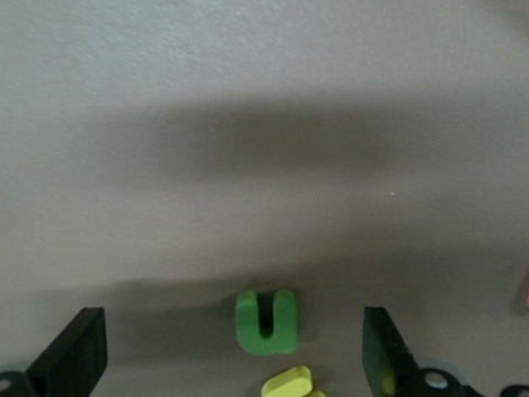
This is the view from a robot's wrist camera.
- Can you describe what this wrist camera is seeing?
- The camera looks onto a plain greyish surface with soft shadows across it. A green U-shaped piece lies near the bottom, with part of a yellow piece below it at the edge of the picture. Dark gripper fingers show at the lower left and lower right.
- hand lined up w/ the yellow letter near column 294, row 394 to within 30 millimeters?
- no
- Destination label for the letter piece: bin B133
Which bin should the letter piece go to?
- It should go to bin B133.
- Along the gripper's pointing direction, how far is the fingertip plane from the yellow letter near column 294, row 394 in millimetres? Use a full sentence.
- In the gripper's forward direction, the gap from the tips to the yellow letter near column 294, row 394 measures 8 millimeters.
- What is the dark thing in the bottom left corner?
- A gripper finger
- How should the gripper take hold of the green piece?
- Gently, across its two outer sides
